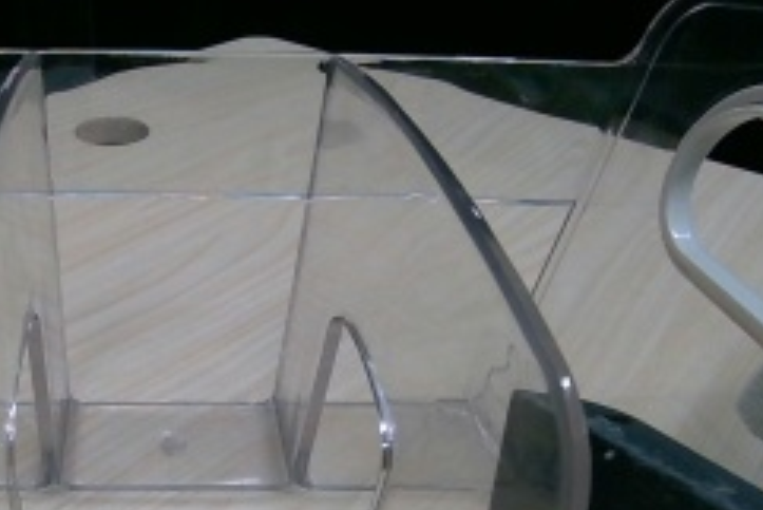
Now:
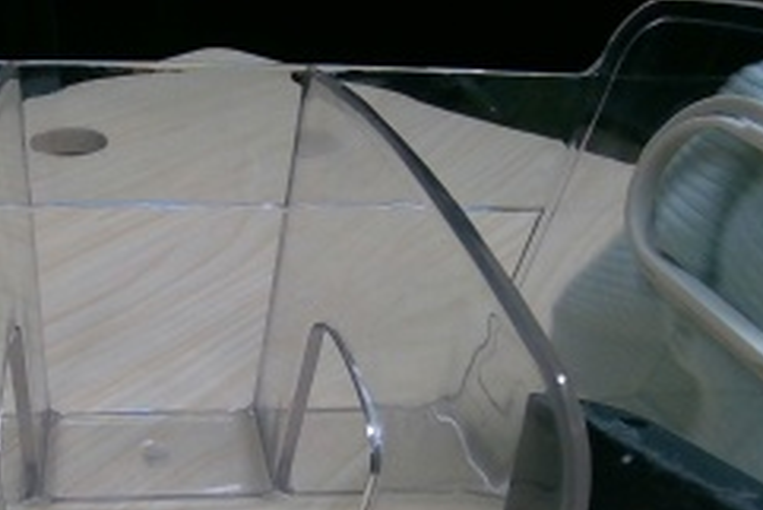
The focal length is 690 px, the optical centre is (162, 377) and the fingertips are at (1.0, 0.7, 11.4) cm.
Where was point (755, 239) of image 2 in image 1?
out of view
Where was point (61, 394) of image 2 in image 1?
[82, 383]
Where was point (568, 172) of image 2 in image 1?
[601, 164]
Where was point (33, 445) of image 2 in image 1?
[51, 432]
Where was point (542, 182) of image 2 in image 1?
[577, 174]
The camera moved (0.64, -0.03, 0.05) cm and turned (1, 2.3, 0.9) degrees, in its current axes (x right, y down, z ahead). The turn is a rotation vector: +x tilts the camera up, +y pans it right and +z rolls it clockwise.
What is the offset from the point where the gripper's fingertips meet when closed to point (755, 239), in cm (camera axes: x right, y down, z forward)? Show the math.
Match in image 1: out of view, so can't triangulate
Depth ≈ 13.0 cm
Right of the camera = (x - centre x) * depth / focal length = (755 - 162) * 13.0 / 690 = 11.2 cm
Down from the camera = (y - centre y) * depth / focal length = (239 - 377) * 13.0 / 690 = -2.6 cm
From the fingertips = (right, down, depth) - fingertips = (11.2, -2.6, 13.0) - (1.0, 0.7, 11.4) = (10.2, -3.3, 1.6) cm
Between the fingers? no
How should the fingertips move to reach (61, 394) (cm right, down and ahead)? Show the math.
Match in image 1: (82, 383)
Lens distortion: small
Without the rotation = (82, 383) rotated by (-1, -2.3, -0.9) degrees = (54, 397)
Parallax in x = 54 - 61 = -7 px, too small to triangulate
Depth ≈ 26.0 cm
Right of the camera = (x - centre x) * depth / focal length = (61 - 162) * 26.0 / 690 = -3.8 cm
Down from the camera = (y - centre y) * depth / focal length = (394 - 377) * 26.0 / 690 = 0.6 cm
From the fingertips = (right, down, depth) - fingertips = (-3.8, 0.6, 26.0) - (1.0, 0.7, 11.4) = (-4.8, -0.1, 14.6) cm
Between the fingers? no
